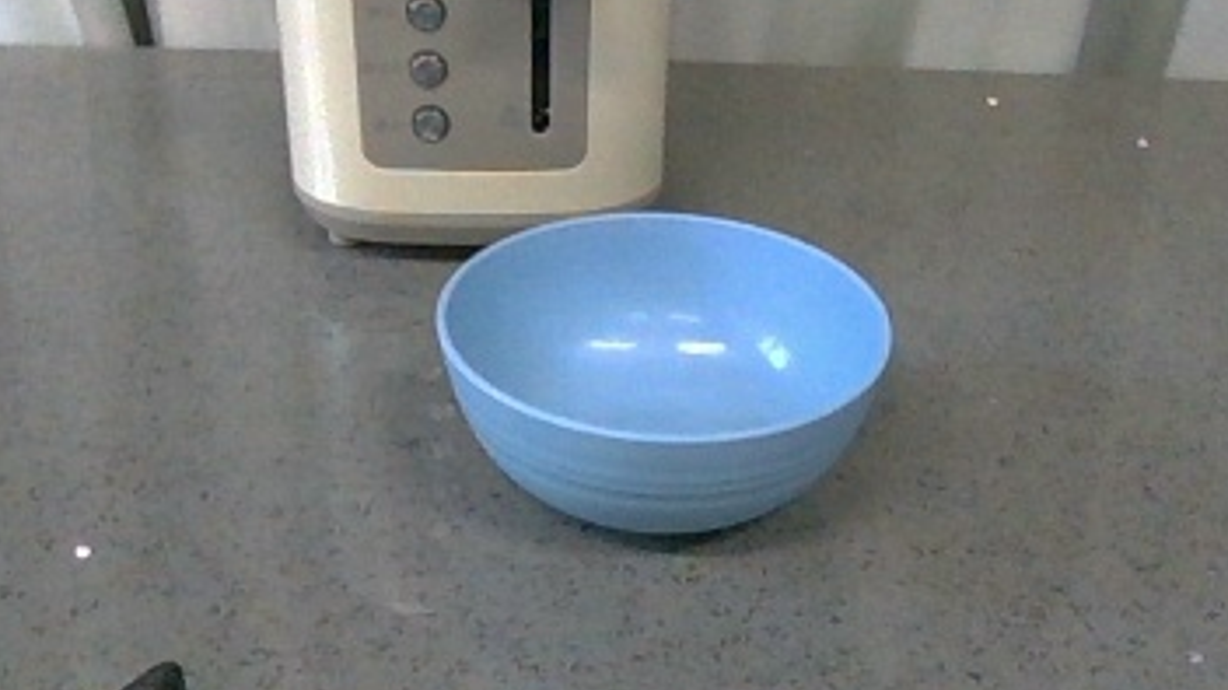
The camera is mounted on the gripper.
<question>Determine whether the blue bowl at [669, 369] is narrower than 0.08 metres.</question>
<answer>No.</answer>
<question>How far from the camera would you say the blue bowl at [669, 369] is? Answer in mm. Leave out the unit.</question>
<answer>478</answer>
